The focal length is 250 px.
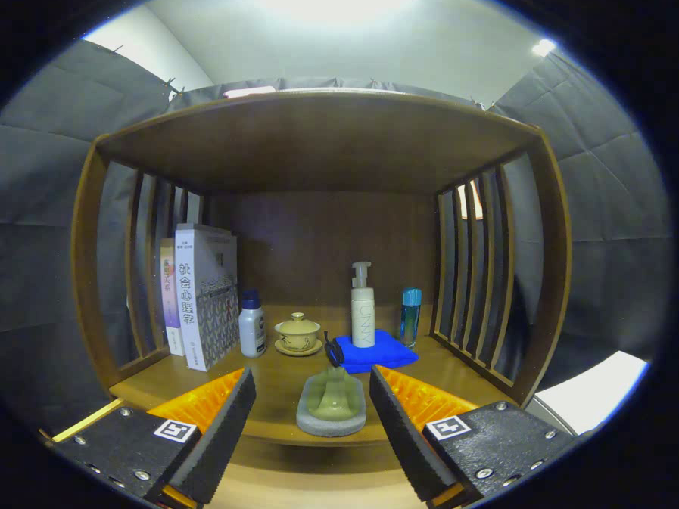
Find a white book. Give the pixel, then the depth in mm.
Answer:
(200,302), 308 mm

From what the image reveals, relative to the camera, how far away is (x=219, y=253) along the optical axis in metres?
0.380

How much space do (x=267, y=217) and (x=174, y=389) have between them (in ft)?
1.377

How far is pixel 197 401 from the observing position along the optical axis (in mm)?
85

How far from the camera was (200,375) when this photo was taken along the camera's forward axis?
28.4 cm

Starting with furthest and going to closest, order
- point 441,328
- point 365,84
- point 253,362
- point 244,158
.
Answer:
point 365,84, point 441,328, point 253,362, point 244,158

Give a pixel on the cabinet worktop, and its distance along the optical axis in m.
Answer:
(279,377), 0.316 m

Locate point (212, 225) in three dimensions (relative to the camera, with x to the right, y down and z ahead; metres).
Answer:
(-0.284, -0.078, 0.504)

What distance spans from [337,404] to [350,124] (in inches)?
13.23

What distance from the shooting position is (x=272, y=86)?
111.3 centimetres

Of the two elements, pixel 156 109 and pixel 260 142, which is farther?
pixel 156 109

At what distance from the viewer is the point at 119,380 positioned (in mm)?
191

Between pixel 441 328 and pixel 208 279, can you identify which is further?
pixel 441 328

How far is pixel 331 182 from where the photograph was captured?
1.516 feet

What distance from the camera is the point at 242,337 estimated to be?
37.0 centimetres

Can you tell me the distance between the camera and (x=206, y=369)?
0.978ft

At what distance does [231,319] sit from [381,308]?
312mm

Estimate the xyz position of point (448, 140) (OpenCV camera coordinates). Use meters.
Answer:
(0.143, -0.166, 0.261)

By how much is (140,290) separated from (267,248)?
282 millimetres
